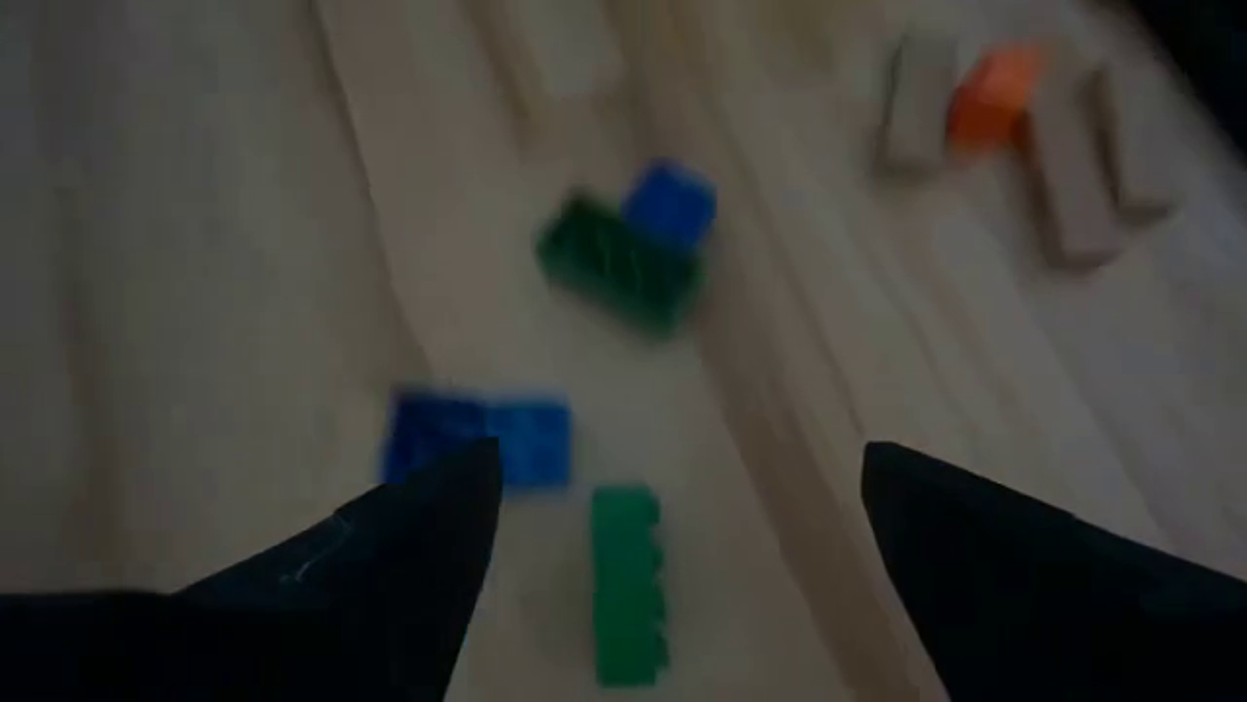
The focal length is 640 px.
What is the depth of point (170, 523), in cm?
24.5
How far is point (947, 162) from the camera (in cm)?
29.5
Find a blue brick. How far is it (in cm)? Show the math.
Pixel: (669, 207)
Opposite edges: (640, 183), (708, 229)
Size in the image = √((708 − 640)² + (229 − 183)²) = 82 px
Real size ≈ 3.5 cm
Depth = focal length × real size ÷ size in the image = 640 × 3.5 ÷ 82 = 27.3 cm
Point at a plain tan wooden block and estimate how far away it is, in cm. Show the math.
Pixel: (924, 69)
Opposite edges: (889, 99), (947, 108)
Size in the image = √((947 − 889)² + (108 − 99)²) = 59 px
Real size ≈ 2.7 cm
Depth = focal length × real size ÷ size in the image = 640 × 2.7 ÷ 59 = 29.3 cm
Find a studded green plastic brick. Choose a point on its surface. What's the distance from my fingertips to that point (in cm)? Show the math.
Where the fingertips would meet: at (690, 462), depth ≈ 10.9 cm
Studded green plastic brick: at (634, 273), depth ≈ 25.5 cm
Ahead = object depth − fingertip depth = 25.5 − 10.9 = 14.6 cm
Right of the fingertips ≈ -0.9 cm
Down from the fingertips ≈ -5.0 cm
Straight-line distance = √(ahead² + right² + down²) = √(14.6² + (-0.9)² + (-5.0)²) = 15.5 cm
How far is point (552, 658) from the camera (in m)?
0.232
